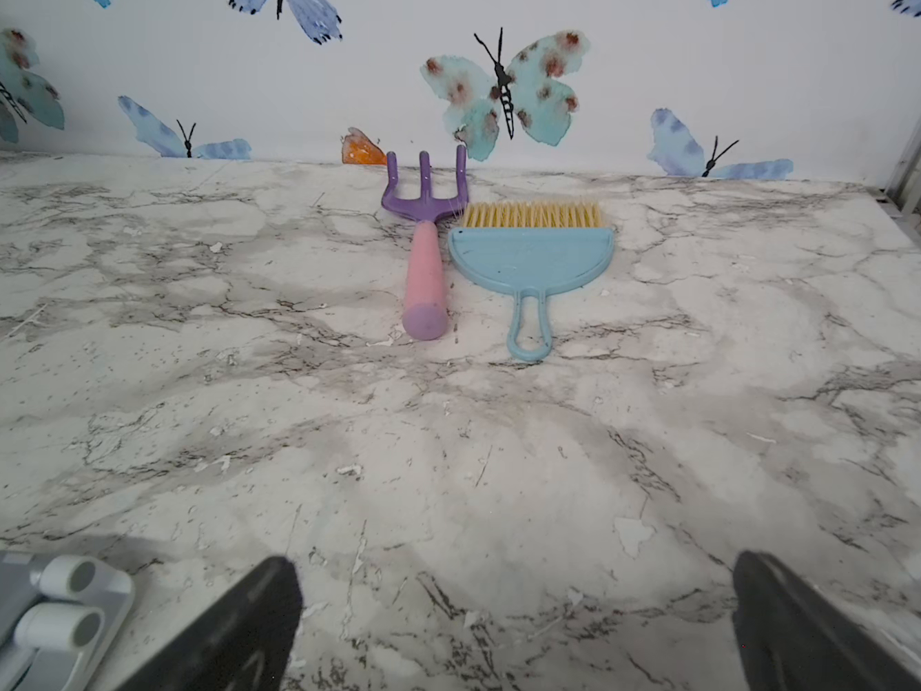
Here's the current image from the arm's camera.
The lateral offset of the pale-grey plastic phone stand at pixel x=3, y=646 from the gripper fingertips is 17 centimeters left.
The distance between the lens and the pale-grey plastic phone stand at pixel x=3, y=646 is 16 centimeters.
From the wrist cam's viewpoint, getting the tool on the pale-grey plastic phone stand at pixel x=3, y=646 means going down.
